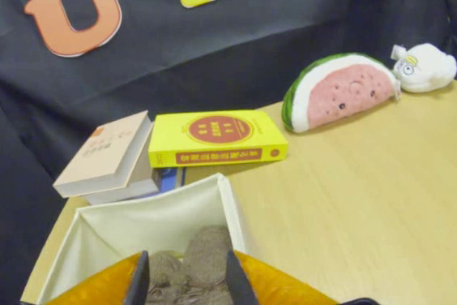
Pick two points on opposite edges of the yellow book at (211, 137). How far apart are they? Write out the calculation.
Actual span: about 25.9 cm
Endpoints: (151, 141), (282, 134)
Apparent span = sqrt((282 - 151)^2 + (141 - 134)^2) = 131 px
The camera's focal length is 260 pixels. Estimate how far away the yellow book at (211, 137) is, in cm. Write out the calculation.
Depth = focal length * actual span / apparent span = 260 * 25.9 / 131 = 51.4 cm
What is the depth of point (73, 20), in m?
0.671
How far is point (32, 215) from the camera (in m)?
0.764
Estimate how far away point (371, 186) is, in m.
0.352
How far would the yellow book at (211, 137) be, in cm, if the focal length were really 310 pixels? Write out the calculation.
Depth = focal length * actual span / apparent span = 310 * 25.9 / 131 = 61.3 cm
